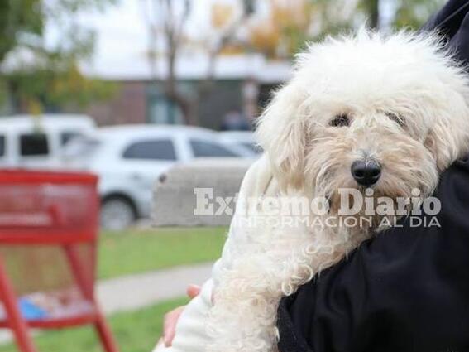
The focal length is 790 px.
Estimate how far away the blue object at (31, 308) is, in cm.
512.5
